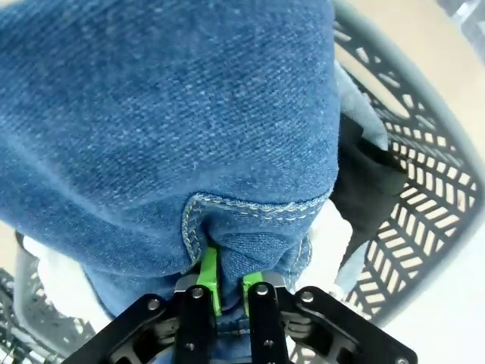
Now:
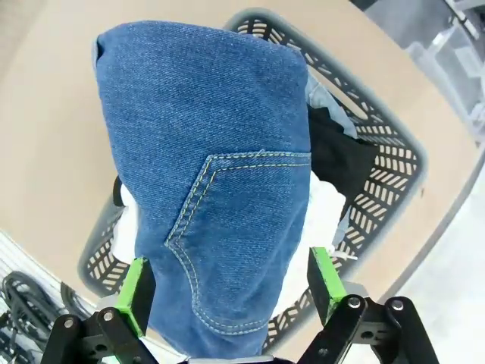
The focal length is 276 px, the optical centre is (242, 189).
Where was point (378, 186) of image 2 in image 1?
[412, 216]
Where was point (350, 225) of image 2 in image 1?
[366, 269]
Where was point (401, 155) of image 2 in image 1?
[451, 177]
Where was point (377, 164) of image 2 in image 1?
[410, 177]
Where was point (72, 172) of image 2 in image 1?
hidden
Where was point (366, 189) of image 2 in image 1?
[394, 217]
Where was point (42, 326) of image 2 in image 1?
hidden
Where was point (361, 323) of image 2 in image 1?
on the gripper
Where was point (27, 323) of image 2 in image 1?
hidden
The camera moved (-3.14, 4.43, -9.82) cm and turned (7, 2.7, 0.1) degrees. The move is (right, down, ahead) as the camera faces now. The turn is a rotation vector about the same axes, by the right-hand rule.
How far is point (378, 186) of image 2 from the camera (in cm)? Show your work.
In image 1: (412, 216)
Lens distortion: too large to triangulate
Depth: about 27.6 cm
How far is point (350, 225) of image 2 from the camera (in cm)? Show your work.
In image 1: (366, 269)
Lens distortion: too large to triangulate
Depth: about 28.3 cm
